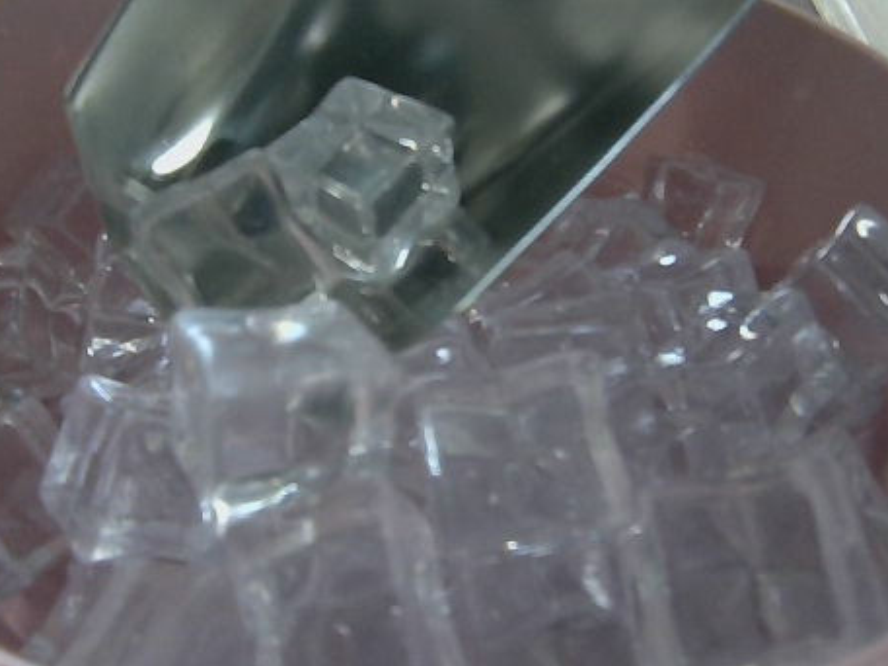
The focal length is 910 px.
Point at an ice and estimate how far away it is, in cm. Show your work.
Location: (283, 390)
Endpoints: (177, 419), (386, 396)
Span in pixels = √((386 - 177)² + (419 - 396)²) = 210 px
True span ≈ 2.5 cm
Distance = focal length · true span / span in pixels = 910 · 2.5 / 210 = 10.8 cm
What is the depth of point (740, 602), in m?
0.106
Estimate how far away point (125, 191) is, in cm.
14.1
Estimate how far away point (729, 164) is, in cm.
21.3
